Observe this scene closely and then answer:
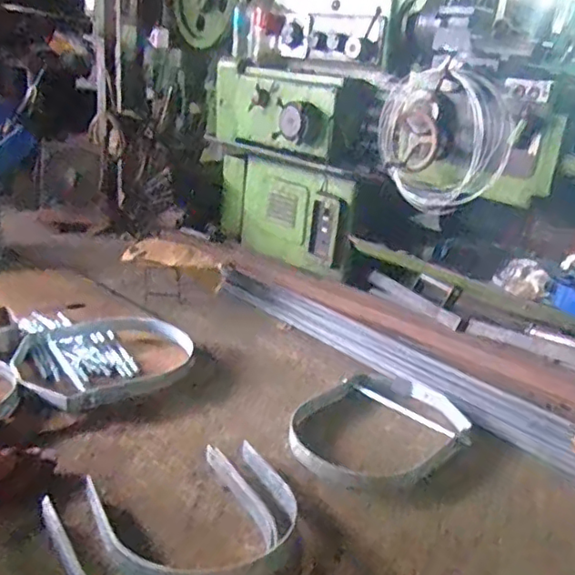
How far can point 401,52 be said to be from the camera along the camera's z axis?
2.34 m

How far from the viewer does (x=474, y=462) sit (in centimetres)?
153.6

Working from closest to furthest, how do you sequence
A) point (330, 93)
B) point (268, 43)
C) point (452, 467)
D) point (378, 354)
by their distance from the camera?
point (452, 467) → point (378, 354) → point (330, 93) → point (268, 43)

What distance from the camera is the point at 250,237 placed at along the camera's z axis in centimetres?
298.0

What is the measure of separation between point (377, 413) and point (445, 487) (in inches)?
12.55

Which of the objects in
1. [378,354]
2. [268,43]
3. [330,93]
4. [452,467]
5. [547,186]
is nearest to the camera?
[452,467]

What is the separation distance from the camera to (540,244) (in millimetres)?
2405

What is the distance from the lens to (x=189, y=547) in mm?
1205

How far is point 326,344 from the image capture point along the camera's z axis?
2.16 m

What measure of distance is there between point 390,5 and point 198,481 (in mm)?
1918

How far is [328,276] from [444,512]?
137.8cm

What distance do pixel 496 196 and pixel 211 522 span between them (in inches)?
52.54

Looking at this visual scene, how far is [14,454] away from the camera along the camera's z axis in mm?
1392

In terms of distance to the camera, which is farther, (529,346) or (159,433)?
(529,346)

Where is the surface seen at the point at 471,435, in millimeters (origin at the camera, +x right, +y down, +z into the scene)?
(506, 406, 1628)

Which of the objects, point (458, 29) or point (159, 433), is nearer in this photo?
point (159, 433)

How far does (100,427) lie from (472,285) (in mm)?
1358

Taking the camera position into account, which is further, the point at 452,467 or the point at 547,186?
the point at 547,186

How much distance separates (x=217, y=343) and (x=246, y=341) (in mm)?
115

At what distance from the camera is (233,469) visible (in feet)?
4.44

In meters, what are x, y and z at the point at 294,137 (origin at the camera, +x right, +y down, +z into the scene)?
(0.028, -0.619, 2.451)

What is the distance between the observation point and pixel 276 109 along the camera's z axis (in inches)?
98.54

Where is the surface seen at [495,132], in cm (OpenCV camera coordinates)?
(60.0, -44.8, 171.2)
